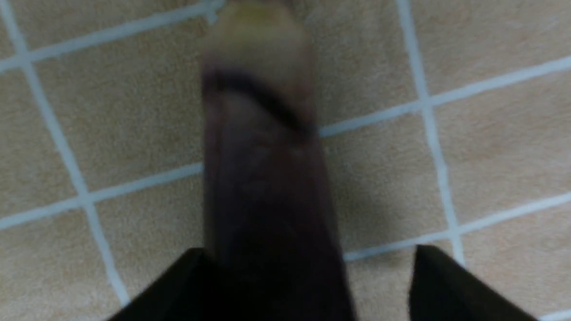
What's the camera's distance to the eggplant at [263, 177]? Tell me briefly.
Answer:
Somewhere near 9.7 centimetres.
Is the camera more than 6 centimetres away from point [366, 316]? (yes/no)
Answer:
yes
Please tell me the depth of point [488, 109] as seen from the camera. Tell me briefly.
Answer:
About 11.2 centimetres.
distance from camera to point [341, 10]? Tell me briefly.
Answer:
Approximately 10.6 centimetres.
What's the range from the camera to point [195, 197]? Tell me briefly.
Answer:
11.2 centimetres or so.
Length of the straight line joining point [488, 109] and the eggplant at [263, 177]? Tell me briefly.
Answer:
Approximately 6.2 centimetres.
Estimate the distance between the camera and point [79, 5]. Tell me briefly.
Answer:
Maybe 10.2 centimetres.
